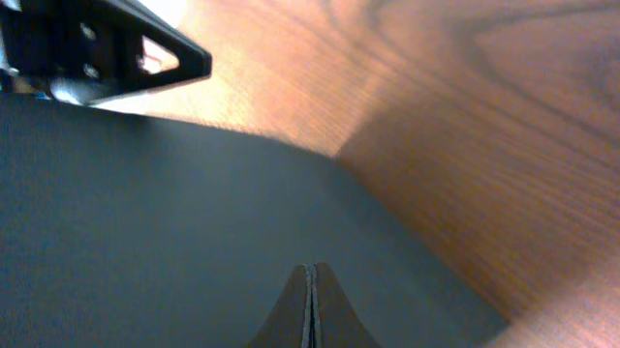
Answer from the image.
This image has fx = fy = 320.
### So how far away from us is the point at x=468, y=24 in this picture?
Estimated at 0.251 m.

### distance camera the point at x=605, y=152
It's roughly 0.180 m from the lens.

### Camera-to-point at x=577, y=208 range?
0.185 m from the camera.

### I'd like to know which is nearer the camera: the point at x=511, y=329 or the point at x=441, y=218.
The point at x=511, y=329 is closer to the camera.

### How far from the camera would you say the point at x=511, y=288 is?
0.202 m from the camera.

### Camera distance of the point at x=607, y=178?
About 0.178 m from the camera.

